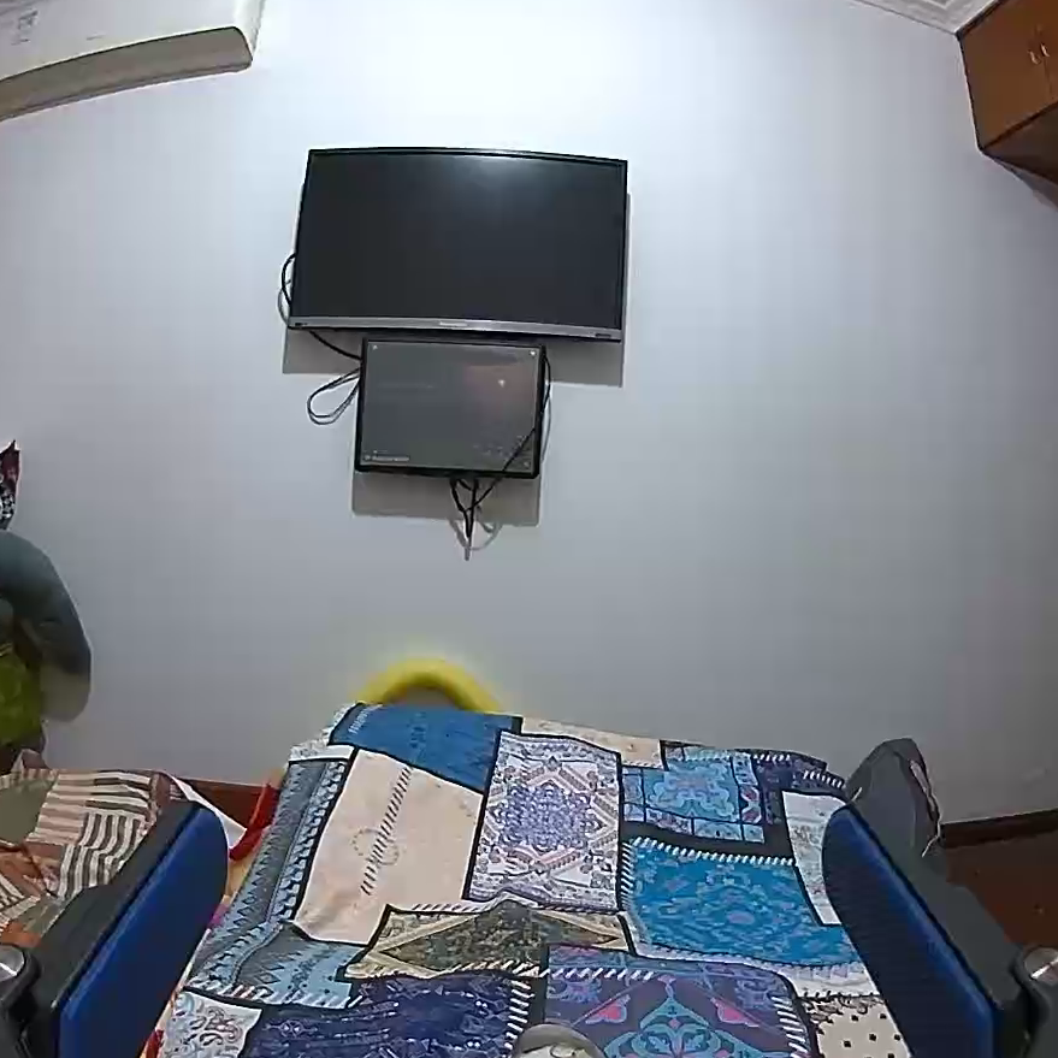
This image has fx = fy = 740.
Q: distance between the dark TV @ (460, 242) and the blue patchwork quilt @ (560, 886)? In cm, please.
Roughly 130.7 centimeters in a straight line.
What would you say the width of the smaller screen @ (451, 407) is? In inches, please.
The smaller screen @ (451, 407): about 15.8 inches.
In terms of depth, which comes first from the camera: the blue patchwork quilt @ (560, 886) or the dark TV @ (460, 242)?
The blue patchwork quilt, it seems.
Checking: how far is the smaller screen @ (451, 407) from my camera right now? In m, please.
Looks like 1.519 meters.
